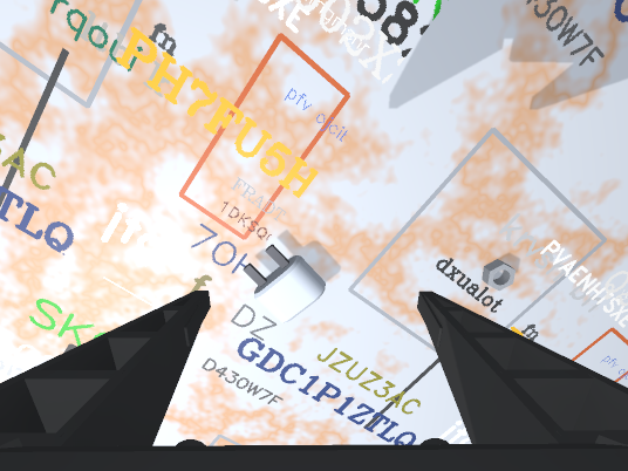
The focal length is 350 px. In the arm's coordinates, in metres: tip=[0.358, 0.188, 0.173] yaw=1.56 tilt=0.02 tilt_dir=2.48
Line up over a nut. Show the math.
Nut: pixel (500, 280)
Where the gripper would land: (313, 212)
Error right in the picture: about 0.144 m
Error up in the picture: about -0.050 m
Picture right, in the arm's axes = (cos(yaw), sin(yaw)) = (cos(1.56), sin(1.56)) = (0.011, 1.000)
Picture up, in the arm's axes = (-sin(yaw), cos(yaw)) = (-1.000, 0.011)
Move = error right * picture right + error up * picture up = 0.144 * (0.011, 1.000) + (-0.050) * (-1.000, 0.011) = (0.052, 0.143) m
Target = tip + move = (0.358, 0.188) + (0.052, 0.143) = (0.410, 0.331) m
Distance to move = sqrt(0.052^2 + 0.143^2) = 0.152 m
Lined up to begin with (within 0.02 m)? 0.152 >= 0.02, so no
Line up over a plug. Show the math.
Plug: pixel (286, 286)
Where the gripper would land: (313, 212)
Error right in the picture: about -0.019 m
Error up in the picture: about -0.046 m
Picture right, in the arm's axes = (cos(yaw), sin(yaw)) = (cos(1.56), sin(1.56)) = (0.011, 1.000)
Picture up, in the arm's axes = (-sin(yaw), cos(yaw)) = (-1.000, 0.011)
Move = error right * picture right + error up * picture up = -0.019 * (0.011, 1.000) + (-0.046) * (-1.000, 0.011) = (0.046, -0.020) m
Target = tip + move = (0.358, 0.188) + (0.046, -0.020) = (0.404, 0.168) m
Distance to move = sqrt(0.046^2 + (-0.020)^2) = 0.050 m
Lined up to begin with (within 0.02 m)? 0.050 >= 0.02, so no
